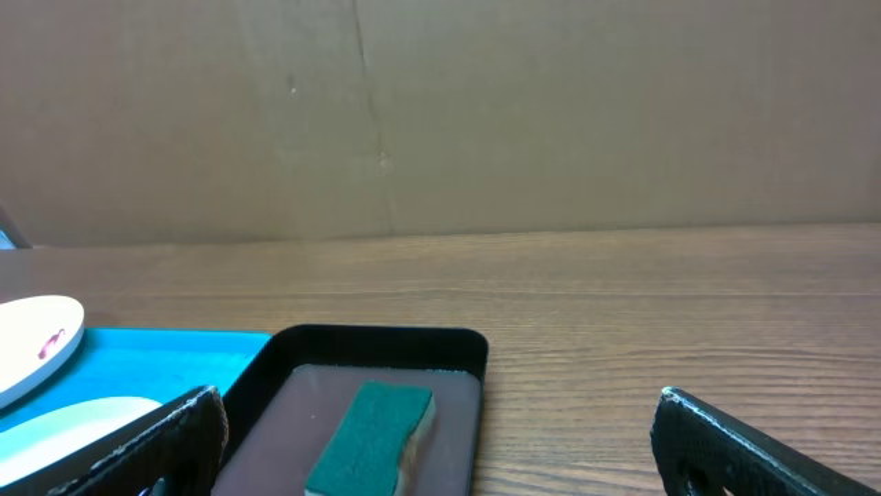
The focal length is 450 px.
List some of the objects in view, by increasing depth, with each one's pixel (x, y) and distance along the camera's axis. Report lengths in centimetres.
green sponge: [372, 452], 27.4 cm
white plate: [29, 447], 34.1 cm
black tray: [424, 349], 37.4 cm
blue tray: [160, 365], 42.5 cm
white plate: [37, 334], 47.8 cm

